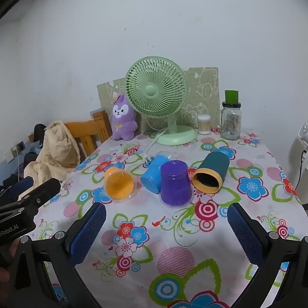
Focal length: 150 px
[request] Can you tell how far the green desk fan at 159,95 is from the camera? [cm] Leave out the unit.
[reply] 42.4
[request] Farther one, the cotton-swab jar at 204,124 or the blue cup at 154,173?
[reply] cotton-swab jar
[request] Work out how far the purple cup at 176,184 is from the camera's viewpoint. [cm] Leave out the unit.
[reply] 26.1
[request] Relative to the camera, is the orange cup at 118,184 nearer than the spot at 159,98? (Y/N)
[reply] Y
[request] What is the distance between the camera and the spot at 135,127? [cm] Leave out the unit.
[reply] 65.2
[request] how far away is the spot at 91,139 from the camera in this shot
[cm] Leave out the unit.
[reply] 81.9
